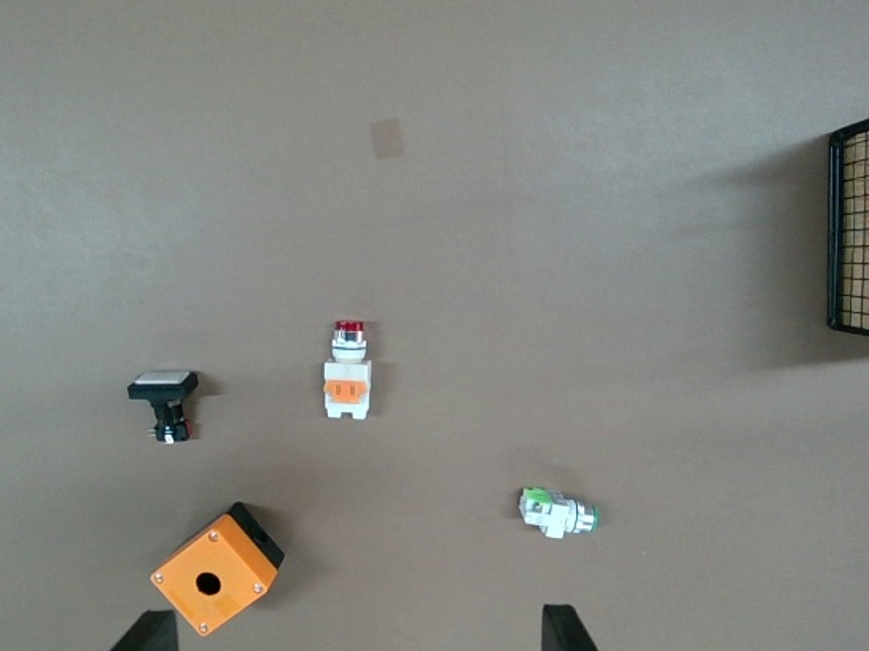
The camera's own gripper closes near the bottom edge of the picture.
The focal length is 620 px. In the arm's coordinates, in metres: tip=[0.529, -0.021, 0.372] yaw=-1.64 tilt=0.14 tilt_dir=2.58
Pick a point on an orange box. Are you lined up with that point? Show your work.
Orange box: at (226, 565)
Spot straight below the gripper: (420, 367)
Offset right in the picture: about -0.162 m
Offset up in the picture: about -0.157 m
Picture right, in the arm's axes = (cos(yaw), sin(yaw)) = (cos(-1.64), sin(-1.64)) = (-0.069, -0.998)
Picture up, in the arm's axes = (-sin(yaw), cos(yaw)) = (0.998, -0.069)
Move = offset right * picture right + offset up * picture up = -0.162 * (-0.069, -0.998) + (-0.157) * (0.998, -0.069) = (-0.146, 0.173) m
Target = tip + move = (0.529, -0.021) + (-0.146, 0.173) = (0.383, 0.152) m
Length of the move = sqrt((-0.146)^2 + 0.173^2) = 0.226 m
Lined up (within 0.02 m)? 0.226 >= 0.02, so no
